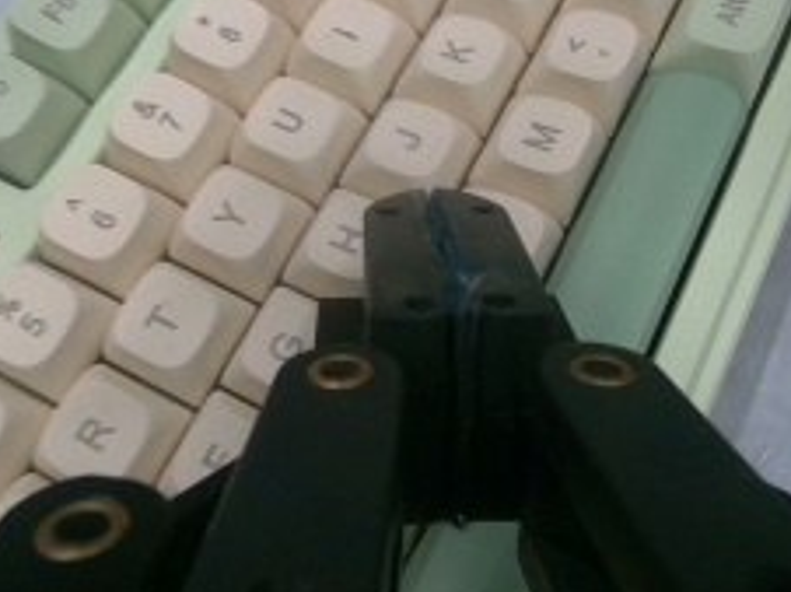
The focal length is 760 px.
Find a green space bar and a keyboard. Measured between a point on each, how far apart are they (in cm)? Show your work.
Green space bar: pixel (621, 260), depth ≈ 11.2 cm
Keyboard: pixel (271, 54), depth ≈ 12.8 cm
Difference in the image plane ≈ 6.5 cm
Depth difference = 12.8 - 11.2 = 1.6 cm
Distance = √(difference in the image plane² + depth difference²) = √(6.5² + 1.6²) = 6.7 cm
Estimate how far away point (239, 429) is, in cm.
10.7
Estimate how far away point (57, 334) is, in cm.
11.2
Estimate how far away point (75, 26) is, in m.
0.128
